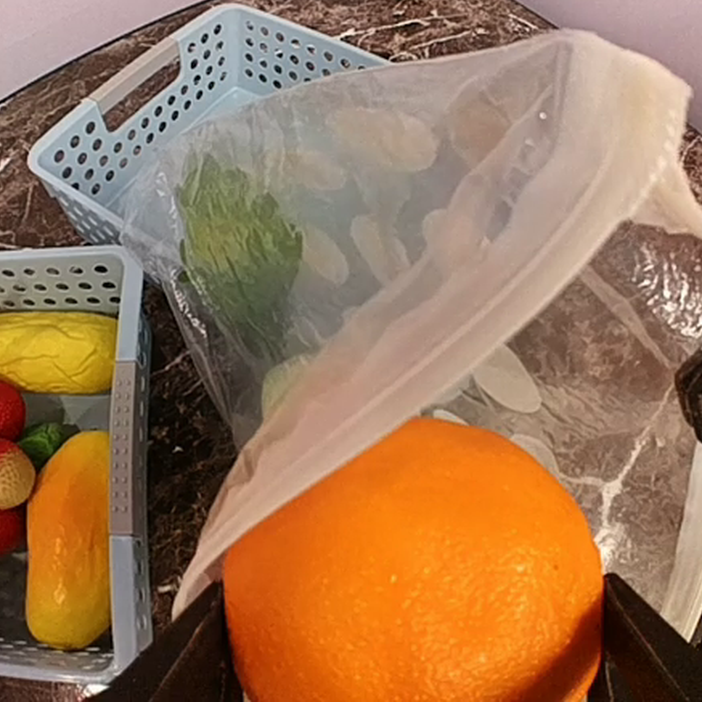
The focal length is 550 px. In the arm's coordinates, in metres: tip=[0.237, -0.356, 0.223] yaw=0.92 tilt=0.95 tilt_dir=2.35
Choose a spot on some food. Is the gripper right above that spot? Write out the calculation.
Food: pixel (434, 572)
Where the gripper would land: (416, 611)
Gap right in the image ≈ -0.002 m
Gap up in the image ≈ 0.006 m
Image right, in the arm's axes = (cos(yaw), sin(yaw)) = (cos(0.92), sin(0.92)) = (0.606, 0.796)
Image up, in the arm's axes = (-sin(yaw), cos(yaw)) = (-0.796, 0.606)
Move = gap right × image right + gap up × image up = -0.002 × (0.606, 0.796) + 0.006 × (-0.796, 0.606) = (-0.006, 0.002) m
Target = tip + move = (0.237, -0.356) + (-0.006, 0.002) = (0.231, -0.354) m
Length of the move = √((-0.006)² + 0.002²) = 0.006 m
Lined up (within 0.02 m)? 0.006 < 0.02, so yes
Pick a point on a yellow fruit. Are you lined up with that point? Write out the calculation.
Yellow fruit: pixel (69, 532)
Where the gripper would land: (416, 611)
Gap right in the image ≈ -0.134 m
Gap up in the image ≈ 0.021 m
Image right, in the arm's axes = (cos(yaw), sin(yaw)) = (cos(0.92), sin(0.92)) = (0.606, 0.796)
Image up, in the arm's axes = (-sin(yaw), cos(yaw)) = (-0.796, 0.606)
Move = gap right × image right + gap up × image up = -0.134 × (0.606, 0.796) + 0.021 × (-0.796, 0.606) = (-0.098, -0.094) m
Target = tip + move = (0.237, -0.356) + (-0.098, -0.094) = (0.139, -0.450) m
Length of the move = √((-0.098)² + (-0.094)²) = 0.136 m
Lined up (within 0.02 m)? 0.136 ≥ 0.02, so no
